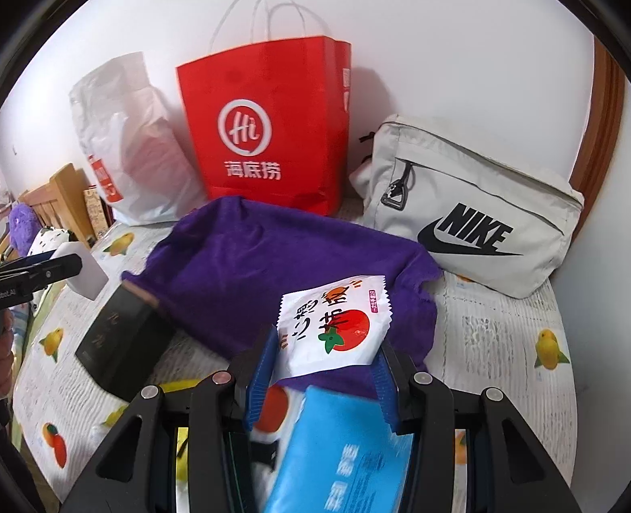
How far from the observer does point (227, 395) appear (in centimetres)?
6.6

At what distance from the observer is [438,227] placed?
27.5 centimetres

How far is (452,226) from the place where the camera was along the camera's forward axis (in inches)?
10.45

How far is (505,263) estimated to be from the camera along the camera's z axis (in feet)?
0.819

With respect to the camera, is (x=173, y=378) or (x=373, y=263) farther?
(x=373, y=263)

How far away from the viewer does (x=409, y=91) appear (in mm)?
311

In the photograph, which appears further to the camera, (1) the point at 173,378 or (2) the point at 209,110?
(2) the point at 209,110

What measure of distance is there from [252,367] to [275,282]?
22.5 cm

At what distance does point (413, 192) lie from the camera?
0.928ft

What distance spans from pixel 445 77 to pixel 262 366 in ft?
1.437

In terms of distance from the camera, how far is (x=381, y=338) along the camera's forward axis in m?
0.096

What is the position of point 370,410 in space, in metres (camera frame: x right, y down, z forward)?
(0.038, 0.108, 0.147)

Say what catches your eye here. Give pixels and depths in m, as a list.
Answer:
- purple towel [277, 276]: 0.310 m
- blue pack [341, 453]: 0.126 m
- grey Nike pouch [470, 211]: 0.250 m
- white snack packet [337, 324]: 0.107 m

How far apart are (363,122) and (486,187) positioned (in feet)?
0.750

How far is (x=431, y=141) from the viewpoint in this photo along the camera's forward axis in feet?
0.846

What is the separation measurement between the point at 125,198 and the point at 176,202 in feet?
0.331

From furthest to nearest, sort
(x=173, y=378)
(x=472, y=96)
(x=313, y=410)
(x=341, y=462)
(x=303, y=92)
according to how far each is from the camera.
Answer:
(x=472, y=96) > (x=303, y=92) > (x=173, y=378) > (x=313, y=410) > (x=341, y=462)

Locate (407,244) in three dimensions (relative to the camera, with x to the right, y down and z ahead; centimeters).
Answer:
(11.6, -1.6, 29.9)
